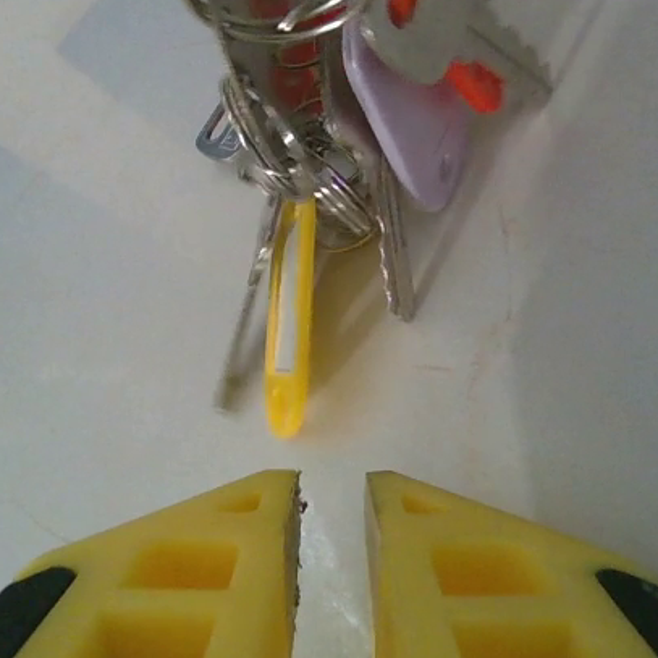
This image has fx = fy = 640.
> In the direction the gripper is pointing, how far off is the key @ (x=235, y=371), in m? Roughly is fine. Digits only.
0.04
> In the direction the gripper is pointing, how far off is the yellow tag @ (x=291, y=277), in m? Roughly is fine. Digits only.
0.03
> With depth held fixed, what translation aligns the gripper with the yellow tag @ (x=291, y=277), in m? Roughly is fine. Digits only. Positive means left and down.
(0.01, -0.02)
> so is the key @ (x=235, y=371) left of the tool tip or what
Yep.
